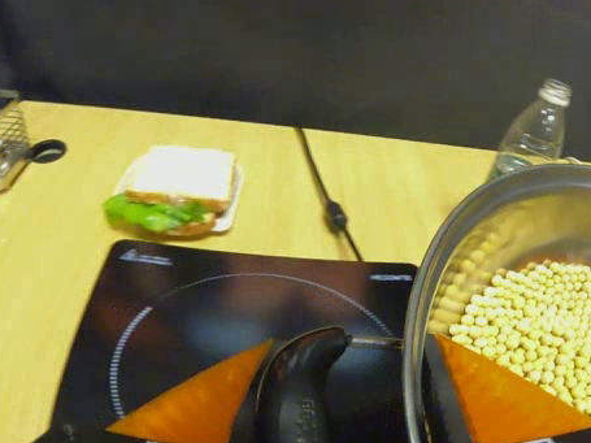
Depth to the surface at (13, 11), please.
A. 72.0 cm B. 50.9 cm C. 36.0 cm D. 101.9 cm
B
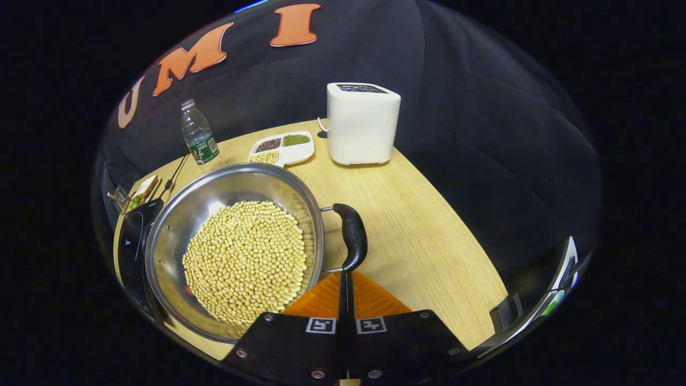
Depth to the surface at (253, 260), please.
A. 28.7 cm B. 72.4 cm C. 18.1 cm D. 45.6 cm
C
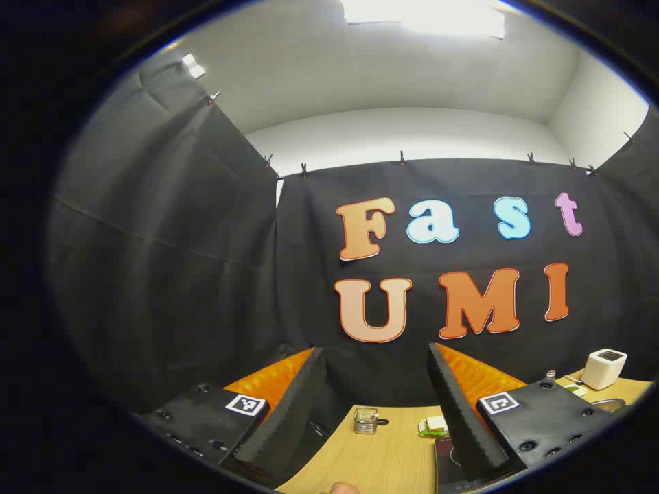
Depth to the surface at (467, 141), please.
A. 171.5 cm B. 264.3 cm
A
